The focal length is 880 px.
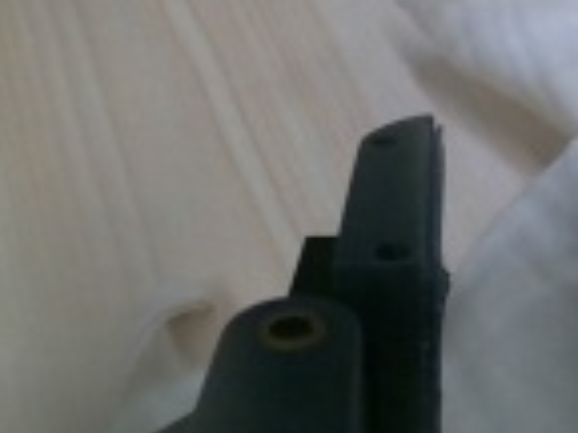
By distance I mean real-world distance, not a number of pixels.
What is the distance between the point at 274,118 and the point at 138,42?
38 millimetres

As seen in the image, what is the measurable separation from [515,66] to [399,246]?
0.062m

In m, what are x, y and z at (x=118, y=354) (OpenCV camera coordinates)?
(-0.028, 0.023, 0.157)

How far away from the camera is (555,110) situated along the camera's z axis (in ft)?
0.398

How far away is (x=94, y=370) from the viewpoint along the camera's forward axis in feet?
0.515

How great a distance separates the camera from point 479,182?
5.76 inches

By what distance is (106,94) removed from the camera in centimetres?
18.1

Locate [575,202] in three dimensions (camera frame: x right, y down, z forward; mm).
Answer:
(34, -2, 101)

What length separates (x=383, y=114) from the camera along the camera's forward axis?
0.158 meters

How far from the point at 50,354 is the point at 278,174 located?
49 millimetres

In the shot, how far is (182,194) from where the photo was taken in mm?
165

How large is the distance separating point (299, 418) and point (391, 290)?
1.6cm

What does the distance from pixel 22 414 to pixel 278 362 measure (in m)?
0.104

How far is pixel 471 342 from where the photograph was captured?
9.9 centimetres

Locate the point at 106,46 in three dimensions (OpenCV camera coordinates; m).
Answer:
(-0.037, -0.035, 0.186)

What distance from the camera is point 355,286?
2.89 inches

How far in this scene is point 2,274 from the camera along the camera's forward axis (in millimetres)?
171
